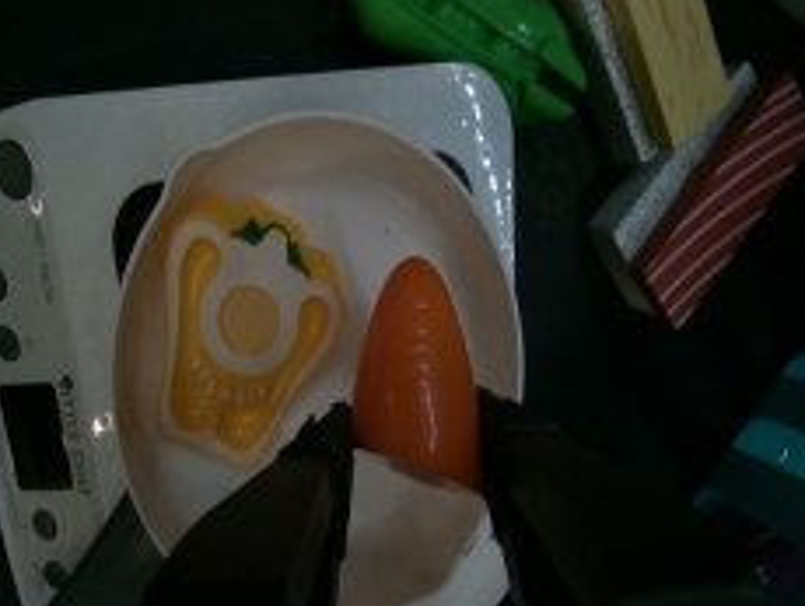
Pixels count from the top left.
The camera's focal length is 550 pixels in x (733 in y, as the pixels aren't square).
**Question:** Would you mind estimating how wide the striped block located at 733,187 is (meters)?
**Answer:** 0.027 m

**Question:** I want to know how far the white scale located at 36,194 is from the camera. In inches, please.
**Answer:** 6.7 in

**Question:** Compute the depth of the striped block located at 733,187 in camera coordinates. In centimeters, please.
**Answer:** 19.3 cm

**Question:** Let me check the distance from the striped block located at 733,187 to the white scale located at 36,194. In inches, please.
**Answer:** 9.2 in

